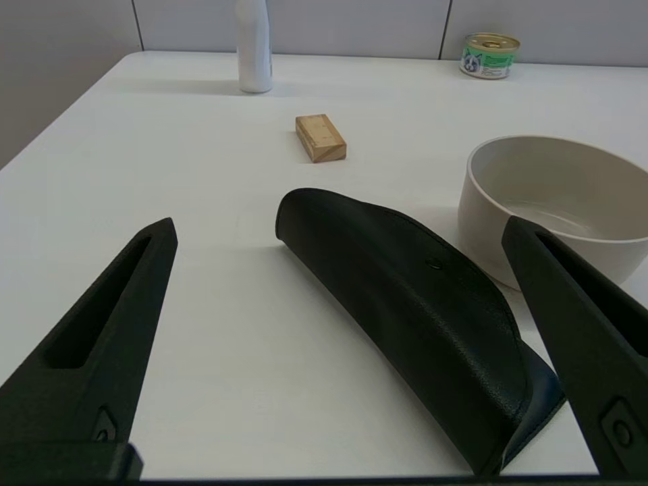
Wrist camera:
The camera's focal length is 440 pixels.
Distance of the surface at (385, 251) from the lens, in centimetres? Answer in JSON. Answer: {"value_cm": 21.7}
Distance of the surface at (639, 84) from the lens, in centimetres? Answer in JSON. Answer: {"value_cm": 54.2}
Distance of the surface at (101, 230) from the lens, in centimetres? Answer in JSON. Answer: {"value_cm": 29.7}
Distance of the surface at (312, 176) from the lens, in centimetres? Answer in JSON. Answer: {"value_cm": 35.7}
